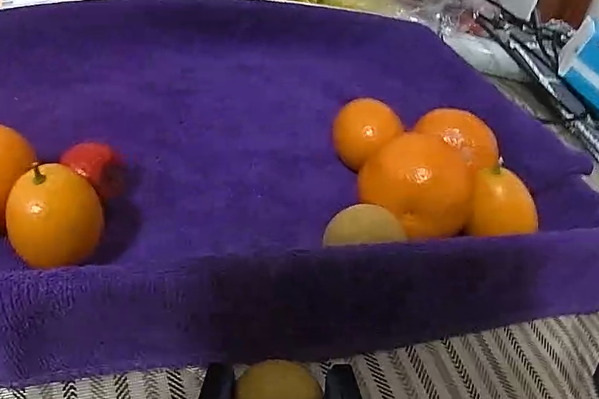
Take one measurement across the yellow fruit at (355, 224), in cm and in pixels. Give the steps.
Real size ≈ 2.4 cm
Endpoints: (326, 227), (398, 221)
Apparent size = √((398 − 326)² + (227 − 221)²) = 72 px
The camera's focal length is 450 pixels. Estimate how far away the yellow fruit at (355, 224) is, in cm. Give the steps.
Distance from the camera = focal length × real size ÷ apparent size = 450 × 2.4 ÷ 72 = 15.0 cm
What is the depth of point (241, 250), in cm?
15.7
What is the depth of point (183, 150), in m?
0.187
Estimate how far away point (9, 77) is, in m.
0.200
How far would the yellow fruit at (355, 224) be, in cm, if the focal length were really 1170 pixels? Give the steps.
Distance from the camera = focal length × real size ÷ apparent size = 1170 × 2.4 ÷ 72 = 39.0 cm
